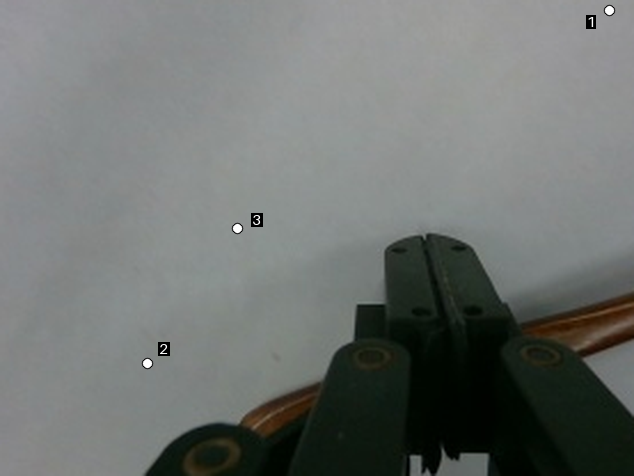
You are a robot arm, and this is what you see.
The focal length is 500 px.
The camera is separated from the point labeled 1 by 10.1 centimeters.
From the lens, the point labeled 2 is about 11.6 centimeters away.
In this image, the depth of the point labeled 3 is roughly 11.2 centimeters.
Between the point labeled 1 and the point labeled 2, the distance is 12.8 centimeters.
